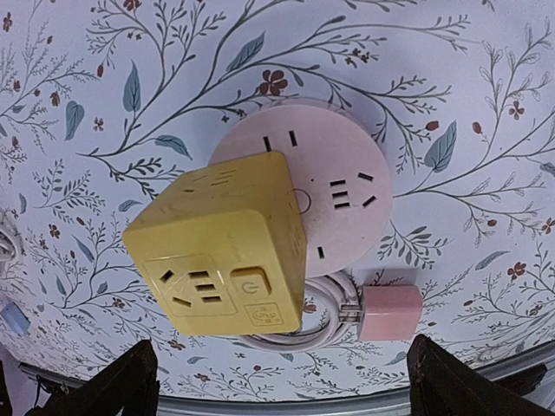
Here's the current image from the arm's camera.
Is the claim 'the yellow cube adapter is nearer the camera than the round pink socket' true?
Yes.

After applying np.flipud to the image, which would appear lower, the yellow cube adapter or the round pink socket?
The round pink socket.

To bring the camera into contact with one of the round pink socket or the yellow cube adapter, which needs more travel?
The round pink socket.

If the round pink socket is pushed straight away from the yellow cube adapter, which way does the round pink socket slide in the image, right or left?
Right.

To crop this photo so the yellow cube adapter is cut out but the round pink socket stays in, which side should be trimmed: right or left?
Left.

